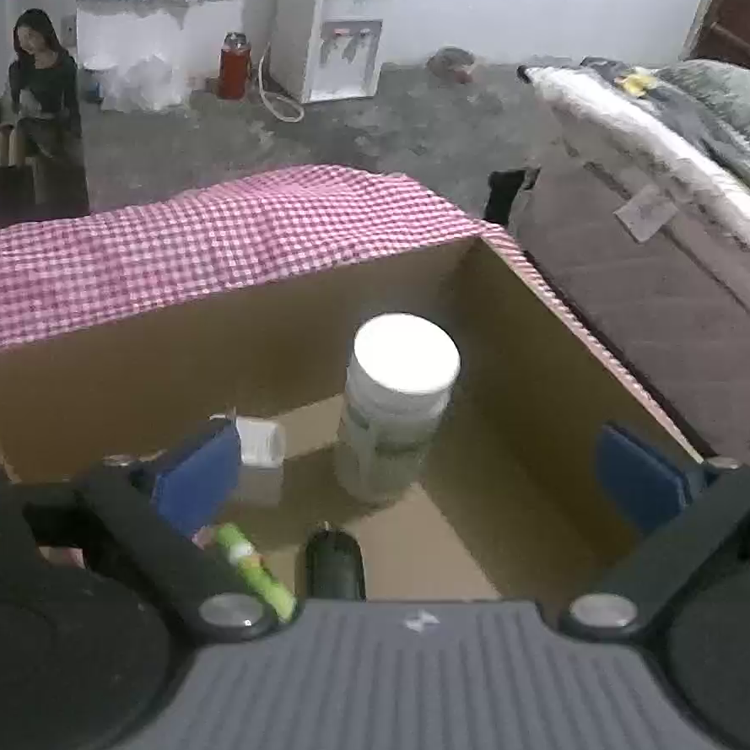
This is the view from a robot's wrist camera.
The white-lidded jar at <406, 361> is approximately 4.9 centimetres in width.
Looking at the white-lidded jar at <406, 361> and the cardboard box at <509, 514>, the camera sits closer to the white-lidded jar.
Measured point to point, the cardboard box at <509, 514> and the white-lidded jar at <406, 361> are 13.8 centimetres apart.
